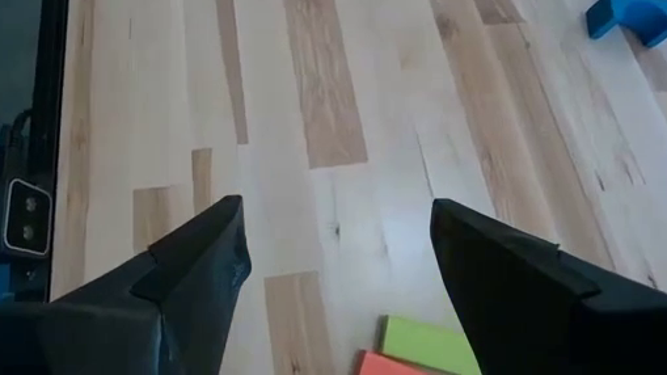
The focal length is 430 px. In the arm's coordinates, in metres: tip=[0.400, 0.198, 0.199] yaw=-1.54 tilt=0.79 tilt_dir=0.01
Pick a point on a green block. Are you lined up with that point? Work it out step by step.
Green block: at (425, 344)
Going straight down, the gripper lands at: (312, 291)
Offset right in the picture ≈ 0.071 m
Offset up in the picture ≈ -0.033 m
Picture right, in the arm's axes = (cos(yaw), sin(yaw)) = (cos(-1.54), sin(-1.54)) = (0.031, -1.000)
Picture up, in the arm's axes = (-sin(yaw), cos(yaw)) = (1.000, 0.031)
Move = offset right × picture right + offset up × picture up = 0.071 × (0.031, -1.000) + (-0.033) × (1.000, 0.031) = (-0.031, -0.072) m
Target = tip + move = (0.400, 0.198) + (-0.031, -0.072) = (0.369, 0.126) m
Length of the move = √((-0.031)² + (-0.072)²) = 0.078 m
Lined up (within 0.02 m)? 0.078 ≥ 0.02, so no
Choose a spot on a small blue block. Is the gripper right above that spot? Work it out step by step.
Small blue block: at (641, 13)
Going straight down, the gripper lands at: (312, 291)
Offset right in the picture ≈ 0.293 m
Offset up in the picture ≈ 0.231 m
Picture right, in the arm's axes = (cos(yaw), sin(yaw)) = (cos(-1.54), sin(-1.54)) = (0.031, -1.000)
Picture up, in the arm's axes = (-sin(yaw), cos(yaw)) = (1.000, 0.031)
Move = offset right × picture right + offset up × picture up = 0.293 × (0.031, -1.000) + 0.231 × (1.000, 0.031) = (0.240, -0.286) m
Target = tip + move = (0.400, 0.198) + (0.240, -0.286) = (0.640, -0.088) m
Length of the move = √(0.240² + (-0.286)²) = 0.373 m
Lined up (within 0.02 m)? 0.373 ≥ 0.02, so no
